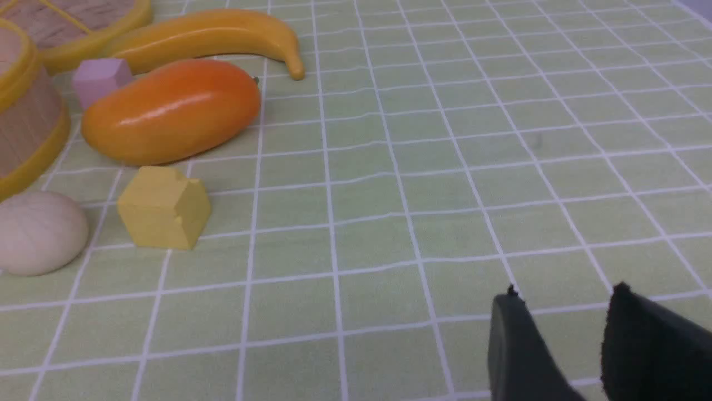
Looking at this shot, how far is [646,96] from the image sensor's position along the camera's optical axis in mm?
403

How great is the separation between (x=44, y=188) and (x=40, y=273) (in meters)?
0.095

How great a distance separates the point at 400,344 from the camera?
25.1 cm

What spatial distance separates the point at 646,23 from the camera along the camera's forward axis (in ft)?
1.631

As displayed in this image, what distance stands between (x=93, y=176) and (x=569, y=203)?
33.2cm

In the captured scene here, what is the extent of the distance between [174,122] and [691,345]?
32.9 cm

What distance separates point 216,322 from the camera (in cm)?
26.7

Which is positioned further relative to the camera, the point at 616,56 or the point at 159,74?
the point at 616,56

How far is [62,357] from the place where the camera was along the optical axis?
0.257 meters

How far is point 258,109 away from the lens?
1.269 feet

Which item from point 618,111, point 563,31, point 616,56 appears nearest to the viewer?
point 618,111

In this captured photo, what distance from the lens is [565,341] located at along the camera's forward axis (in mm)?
248

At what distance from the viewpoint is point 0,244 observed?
0.277 m

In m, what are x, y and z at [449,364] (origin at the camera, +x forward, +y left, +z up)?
(0.242, -0.040, -0.074)

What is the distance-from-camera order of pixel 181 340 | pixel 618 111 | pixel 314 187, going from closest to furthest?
pixel 181 340 → pixel 314 187 → pixel 618 111

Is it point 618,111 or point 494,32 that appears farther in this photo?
point 494,32

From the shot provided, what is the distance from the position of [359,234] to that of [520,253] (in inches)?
3.77

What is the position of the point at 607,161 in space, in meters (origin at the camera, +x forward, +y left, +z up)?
(0.347, -0.165, 0.033)

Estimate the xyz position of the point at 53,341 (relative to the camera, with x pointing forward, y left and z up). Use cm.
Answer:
(26.4, 16.3, -6.9)

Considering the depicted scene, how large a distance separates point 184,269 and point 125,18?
348 millimetres

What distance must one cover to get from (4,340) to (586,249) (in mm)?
321

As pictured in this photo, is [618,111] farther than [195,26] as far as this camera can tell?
No

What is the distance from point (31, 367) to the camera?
9.98 inches
